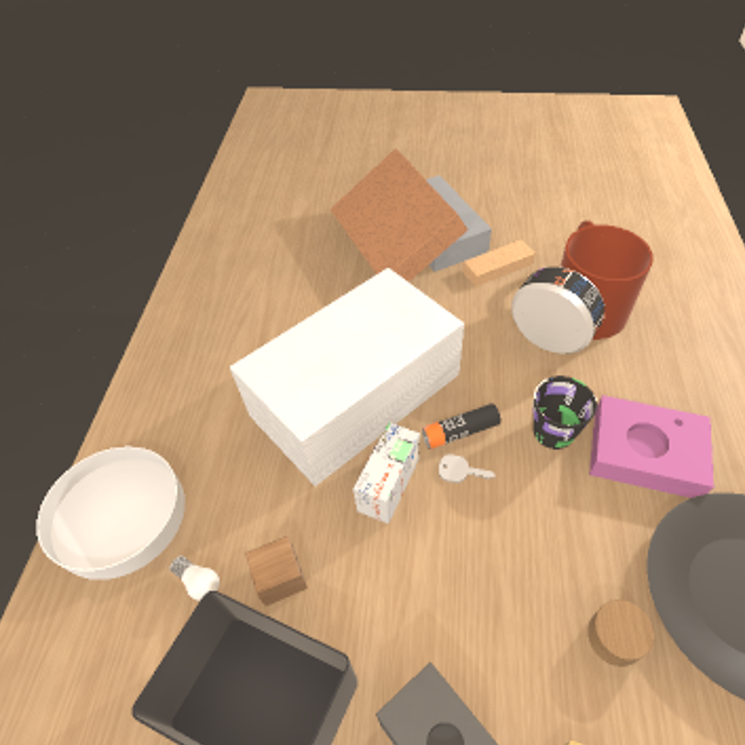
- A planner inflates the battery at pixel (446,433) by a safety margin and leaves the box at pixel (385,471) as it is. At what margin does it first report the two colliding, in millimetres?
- 11 millimeters
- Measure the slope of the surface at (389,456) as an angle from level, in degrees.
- 0°
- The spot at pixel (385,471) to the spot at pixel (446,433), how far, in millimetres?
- 77 millimeters
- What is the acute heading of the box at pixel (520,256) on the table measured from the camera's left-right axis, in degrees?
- 26°
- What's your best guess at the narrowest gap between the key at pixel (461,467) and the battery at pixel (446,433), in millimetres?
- 10 millimeters
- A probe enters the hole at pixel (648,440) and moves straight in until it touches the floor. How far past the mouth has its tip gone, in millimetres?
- 10 millimeters
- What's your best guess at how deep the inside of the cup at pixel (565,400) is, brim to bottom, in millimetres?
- 41 millimeters
